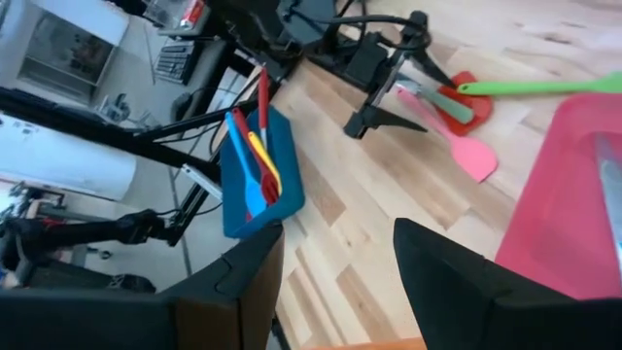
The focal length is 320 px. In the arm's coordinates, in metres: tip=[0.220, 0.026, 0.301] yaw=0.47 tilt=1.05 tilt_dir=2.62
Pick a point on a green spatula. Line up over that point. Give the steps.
Green spatula: at (567, 87)
Going straight down, the gripper lands at: (539, 293)
Gap right in the image ≈ 0.084 m
Gap up in the image ≈ 0.209 m
Image right, in the arm's axes = (cos(yaw), sin(yaw)) = (cos(0.47), sin(0.47)) = (0.892, 0.453)
Image up, in the arm's axes = (-sin(yaw), cos(yaw)) = (-0.453, 0.892)
Move = gap right × image right + gap up × image up = 0.084 × (0.892, 0.453) + 0.209 × (-0.453, 0.892) = (-0.020, 0.224) m
New position = tip + move = (0.220, 0.026) + (-0.020, 0.224) = (0.200, 0.250) m
Length of the move = √((-0.020)² + 0.224²) = 0.225 m
Lined up before the move (within 0.02 m)? 0.225 ≥ 0.02, so no
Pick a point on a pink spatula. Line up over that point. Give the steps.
Pink spatula: at (473, 156)
Going straight down, the gripper lands at: (539, 293)
Gap right in the image ≈ -0.027 m
Gap up in the image ≈ 0.166 m
Image right, in the arm's axes = (cos(yaw), sin(yaw)) = (cos(0.47), sin(0.47)) = (0.892, 0.453)
Image up, in the arm's axes = (-sin(yaw), cos(yaw)) = (-0.453, 0.892)
Move = gap right × image right + gap up × image up = -0.027 × (0.892, 0.453) + 0.166 × (-0.453, 0.892) = (-0.099, 0.136) m
New position = tip + move = (0.220, 0.026) + (-0.099, 0.136) = (0.121, 0.162) m
Length of the move = √((-0.099)² + 0.136²) = 0.168 m
Lined up before the move (within 0.02 m)? 0.168 ≥ 0.02, so no
